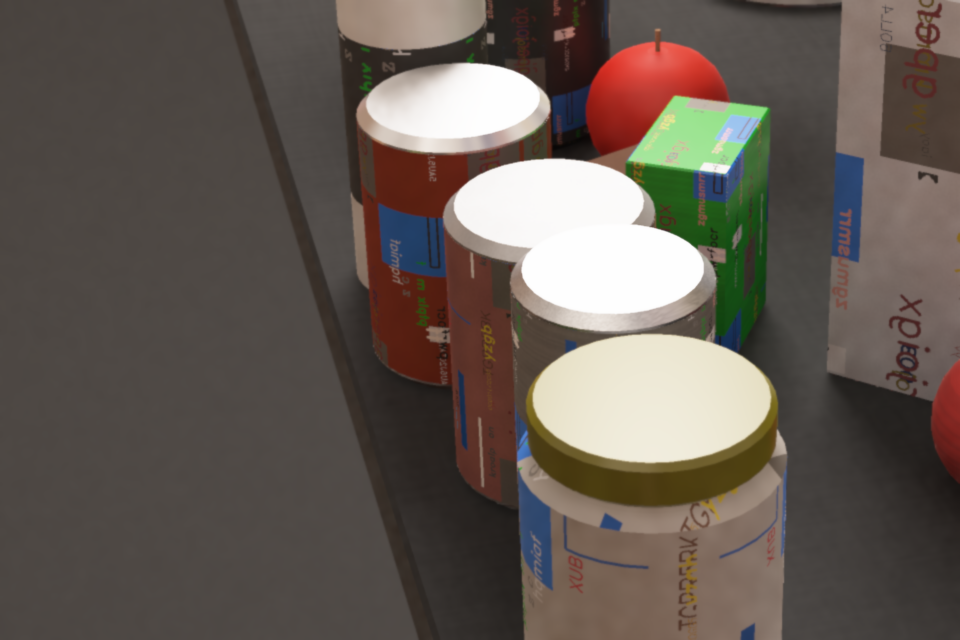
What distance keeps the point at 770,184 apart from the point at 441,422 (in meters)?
0.238

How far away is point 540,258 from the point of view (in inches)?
29.78

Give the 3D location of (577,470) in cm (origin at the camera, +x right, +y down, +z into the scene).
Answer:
(2.7, 4.1, 64.2)

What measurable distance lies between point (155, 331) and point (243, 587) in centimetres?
50.1

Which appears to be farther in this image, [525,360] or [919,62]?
[919,62]

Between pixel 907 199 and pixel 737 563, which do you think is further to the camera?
pixel 907 199

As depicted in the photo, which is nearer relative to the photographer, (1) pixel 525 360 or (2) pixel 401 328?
(1) pixel 525 360

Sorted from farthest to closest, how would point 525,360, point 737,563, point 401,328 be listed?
point 401,328
point 525,360
point 737,563

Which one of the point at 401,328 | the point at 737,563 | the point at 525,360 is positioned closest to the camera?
the point at 737,563

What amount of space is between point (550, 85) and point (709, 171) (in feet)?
0.688

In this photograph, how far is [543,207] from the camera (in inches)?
31.97

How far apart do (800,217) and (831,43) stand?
188 mm

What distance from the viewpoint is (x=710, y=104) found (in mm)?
924

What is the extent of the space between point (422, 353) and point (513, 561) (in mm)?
119

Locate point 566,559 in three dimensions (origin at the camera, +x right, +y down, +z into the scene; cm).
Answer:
(2.4, 6.7, 65.6)

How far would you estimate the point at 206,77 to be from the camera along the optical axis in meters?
3.217

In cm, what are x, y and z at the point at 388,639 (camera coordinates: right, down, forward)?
(-8.4, 29.2, 213.8)

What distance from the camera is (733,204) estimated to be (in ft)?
2.913

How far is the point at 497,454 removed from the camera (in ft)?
2.732

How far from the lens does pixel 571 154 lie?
109.1 cm

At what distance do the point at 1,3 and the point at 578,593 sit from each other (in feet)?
9.714

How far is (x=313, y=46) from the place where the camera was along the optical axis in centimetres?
120.9

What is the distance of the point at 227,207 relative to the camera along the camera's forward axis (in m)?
2.883
